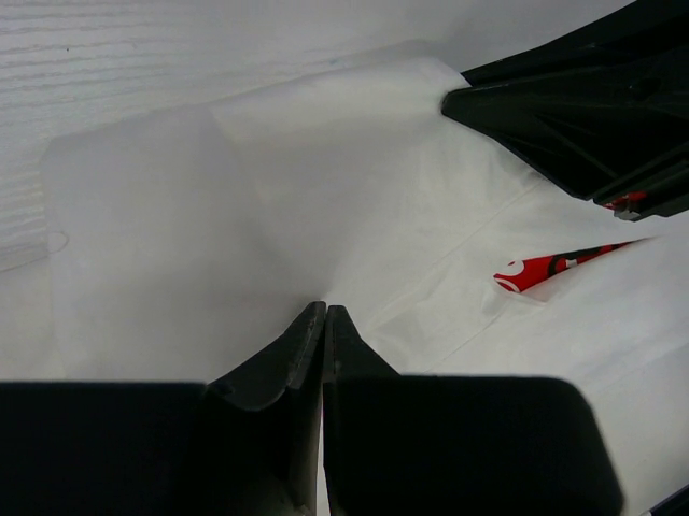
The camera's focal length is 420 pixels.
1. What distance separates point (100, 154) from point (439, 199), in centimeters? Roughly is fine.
16 centimeters
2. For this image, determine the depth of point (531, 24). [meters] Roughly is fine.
0.21 meters
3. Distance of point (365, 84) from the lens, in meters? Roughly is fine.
0.18 meters
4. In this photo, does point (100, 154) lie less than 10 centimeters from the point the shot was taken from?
no
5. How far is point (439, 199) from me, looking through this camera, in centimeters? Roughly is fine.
22 centimeters
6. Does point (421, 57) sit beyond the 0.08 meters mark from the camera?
yes
